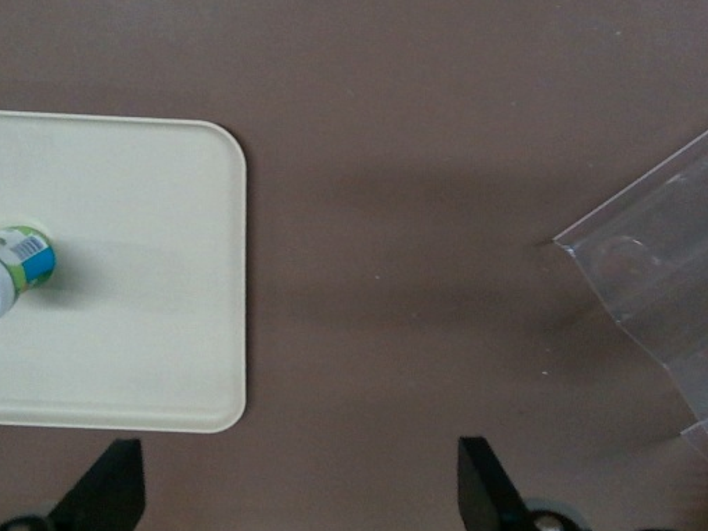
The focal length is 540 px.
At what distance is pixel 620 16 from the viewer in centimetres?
38.5

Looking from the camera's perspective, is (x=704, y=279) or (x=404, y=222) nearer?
(x=404, y=222)

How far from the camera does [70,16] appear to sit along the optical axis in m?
0.367

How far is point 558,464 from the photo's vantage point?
51.1 cm

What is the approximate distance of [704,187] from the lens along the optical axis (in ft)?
1.408

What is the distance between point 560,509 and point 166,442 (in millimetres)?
382

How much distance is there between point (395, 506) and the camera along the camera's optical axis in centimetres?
51.9

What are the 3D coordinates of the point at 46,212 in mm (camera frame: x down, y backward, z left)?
(-41, -410, 241)

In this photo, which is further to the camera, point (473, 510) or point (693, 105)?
point (693, 105)

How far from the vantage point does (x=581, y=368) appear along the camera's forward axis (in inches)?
18.83

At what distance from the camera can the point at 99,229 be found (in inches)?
16.38

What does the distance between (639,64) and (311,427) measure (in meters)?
0.395

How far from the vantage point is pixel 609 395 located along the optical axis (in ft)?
1.604

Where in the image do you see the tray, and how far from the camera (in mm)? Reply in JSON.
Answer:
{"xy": [149, 187], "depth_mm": 408}

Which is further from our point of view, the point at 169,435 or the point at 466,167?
the point at 169,435

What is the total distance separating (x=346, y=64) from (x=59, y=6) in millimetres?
206

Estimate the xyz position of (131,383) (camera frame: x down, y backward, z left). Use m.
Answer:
(0.103, -0.461, 0.193)

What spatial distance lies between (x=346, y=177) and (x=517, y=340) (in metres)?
0.204
